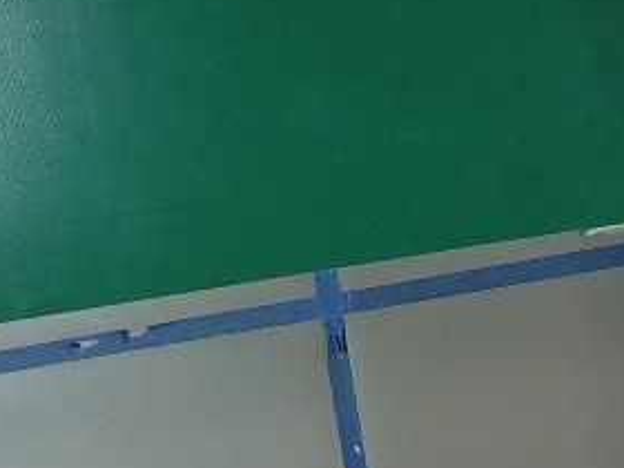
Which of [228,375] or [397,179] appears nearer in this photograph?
[397,179]

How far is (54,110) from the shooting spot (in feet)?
1.16

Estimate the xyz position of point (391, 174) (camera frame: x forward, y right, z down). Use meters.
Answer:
(0.359, 0.027, -0.021)

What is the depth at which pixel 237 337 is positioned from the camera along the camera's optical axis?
17.45 inches

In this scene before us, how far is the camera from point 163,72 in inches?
13.82

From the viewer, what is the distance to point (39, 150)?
1.171ft

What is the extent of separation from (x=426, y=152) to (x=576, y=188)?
0.05 metres

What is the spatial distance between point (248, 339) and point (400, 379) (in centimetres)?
6.8

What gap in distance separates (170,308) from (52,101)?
11.8 centimetres

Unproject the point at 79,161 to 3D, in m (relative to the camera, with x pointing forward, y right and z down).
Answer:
(0.358, -0.080, -0.025)

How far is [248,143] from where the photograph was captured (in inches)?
14.03

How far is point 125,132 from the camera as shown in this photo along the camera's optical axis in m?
0.36

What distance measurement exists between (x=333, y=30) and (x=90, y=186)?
3.90 inches

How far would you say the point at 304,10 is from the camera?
1.138 feet

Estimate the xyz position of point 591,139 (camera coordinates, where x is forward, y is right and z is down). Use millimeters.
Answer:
(357, 97, -33)

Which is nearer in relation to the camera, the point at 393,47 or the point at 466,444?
the point at 393,47

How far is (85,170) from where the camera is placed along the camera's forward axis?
35.8 cm

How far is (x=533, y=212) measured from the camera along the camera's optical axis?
362 millimetres

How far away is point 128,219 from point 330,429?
0.15 metres

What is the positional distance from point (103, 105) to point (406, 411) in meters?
0.19

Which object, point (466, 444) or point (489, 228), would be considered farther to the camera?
point (466, 444)
